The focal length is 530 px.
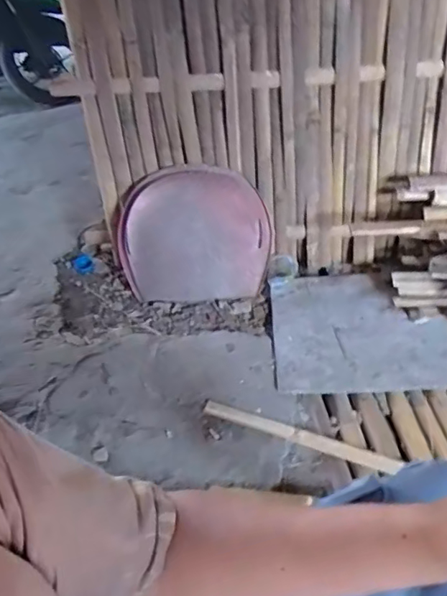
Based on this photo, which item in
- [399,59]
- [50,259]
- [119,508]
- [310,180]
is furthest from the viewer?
[50,259]

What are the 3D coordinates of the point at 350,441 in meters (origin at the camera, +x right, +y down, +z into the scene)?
(0.305, 0.344, 1.282)

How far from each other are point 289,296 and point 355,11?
0.807 m

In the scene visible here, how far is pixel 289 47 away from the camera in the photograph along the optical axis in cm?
141.5

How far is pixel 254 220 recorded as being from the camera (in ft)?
5.103

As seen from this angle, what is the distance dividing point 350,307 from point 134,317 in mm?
639

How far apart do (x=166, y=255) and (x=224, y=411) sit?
0.542m

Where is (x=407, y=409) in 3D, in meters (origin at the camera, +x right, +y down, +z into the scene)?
(0.457, 0.278, 1.320)

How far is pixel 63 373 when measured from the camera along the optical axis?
1415 mm

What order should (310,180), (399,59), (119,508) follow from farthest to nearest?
(310,180) > (399,59) > (119,508)

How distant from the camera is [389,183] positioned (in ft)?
5.080

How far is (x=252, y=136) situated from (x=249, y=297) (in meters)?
0.481

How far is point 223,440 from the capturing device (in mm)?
1256

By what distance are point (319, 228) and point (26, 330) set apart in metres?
0.916

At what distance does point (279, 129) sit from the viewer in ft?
5.000

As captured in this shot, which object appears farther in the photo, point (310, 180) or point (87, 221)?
point (87, 221)

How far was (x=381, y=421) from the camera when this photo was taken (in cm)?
130.5

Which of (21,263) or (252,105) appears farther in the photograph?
(21,263)

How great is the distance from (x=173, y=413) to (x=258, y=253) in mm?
548

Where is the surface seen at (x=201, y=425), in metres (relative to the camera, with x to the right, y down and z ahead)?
(-0.052, 0.304, 1.281)

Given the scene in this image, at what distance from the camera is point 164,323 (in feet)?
5.161

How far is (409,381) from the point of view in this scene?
1339mm

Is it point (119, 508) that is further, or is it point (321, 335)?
point (321, 335)
